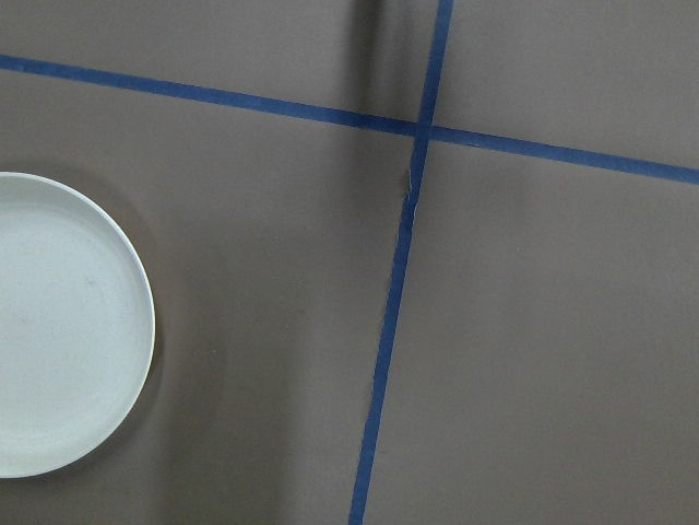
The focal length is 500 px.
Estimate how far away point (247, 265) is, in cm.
35.3
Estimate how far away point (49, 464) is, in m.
0.347
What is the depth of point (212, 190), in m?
0.353
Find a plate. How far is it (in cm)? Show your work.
Pixel: (76, 298)
Edge pixels: (77, 193), (77, 458)
Apparent span = 458 − 193 = 265 px
Physical span ≈ 18.2 cm
Depth = focal length × physical span / apparent span = 500 × 18.2 / 265 = 34.3 cm
